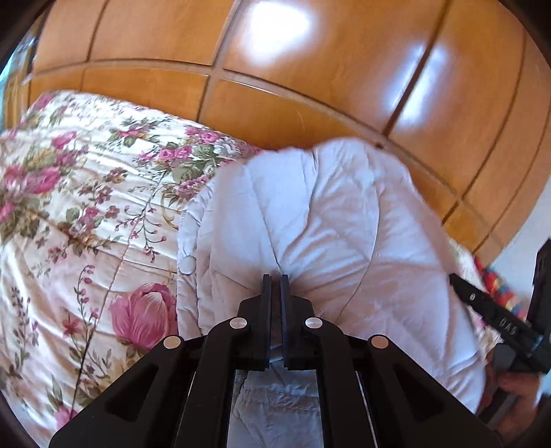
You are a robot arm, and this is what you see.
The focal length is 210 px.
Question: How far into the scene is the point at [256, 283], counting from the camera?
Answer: ~12.7cm

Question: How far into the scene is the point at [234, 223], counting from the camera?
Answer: ~15.1cm

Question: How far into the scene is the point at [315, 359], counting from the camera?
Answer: ~6.4cm

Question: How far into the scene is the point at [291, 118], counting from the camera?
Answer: ~40.2cm

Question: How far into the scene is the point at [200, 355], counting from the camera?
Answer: ~6.4cm

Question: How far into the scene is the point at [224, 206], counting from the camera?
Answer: ~16.1cm

